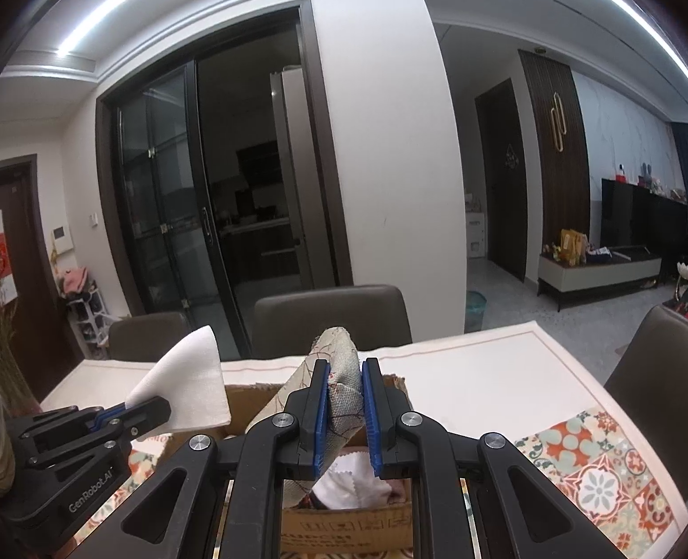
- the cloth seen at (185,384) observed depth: 15.7 centimeters
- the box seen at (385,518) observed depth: 13.3 centimeters
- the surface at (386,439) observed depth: 6.9 centimeters
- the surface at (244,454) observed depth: 5.8 centimeters
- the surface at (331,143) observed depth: 115.8 centimeters
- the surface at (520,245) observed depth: 241.5 centimeters
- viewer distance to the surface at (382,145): 114.7 centimeters
